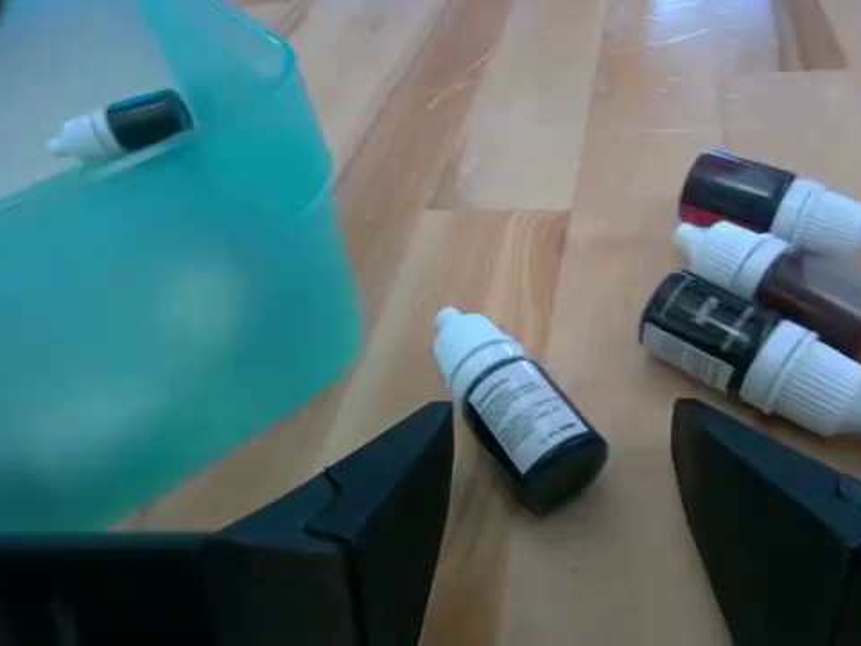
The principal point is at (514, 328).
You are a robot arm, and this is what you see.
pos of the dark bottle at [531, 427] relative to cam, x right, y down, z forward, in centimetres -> (0.3, 1.7, 9.9)
